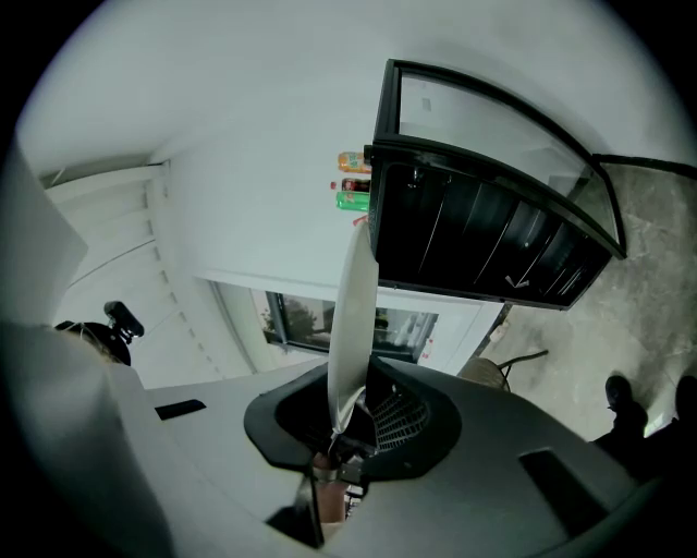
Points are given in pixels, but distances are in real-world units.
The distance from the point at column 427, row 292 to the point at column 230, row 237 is 108.2 centimeters.
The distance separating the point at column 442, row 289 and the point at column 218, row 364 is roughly 264.6 centimeters.
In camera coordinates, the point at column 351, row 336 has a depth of 9.7 centimeters.
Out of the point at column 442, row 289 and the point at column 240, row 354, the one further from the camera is the point at column 240, row 354.
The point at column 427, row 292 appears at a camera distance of 49.6 centimeters.
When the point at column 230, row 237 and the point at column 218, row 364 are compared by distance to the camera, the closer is the point at column 230, row 237.
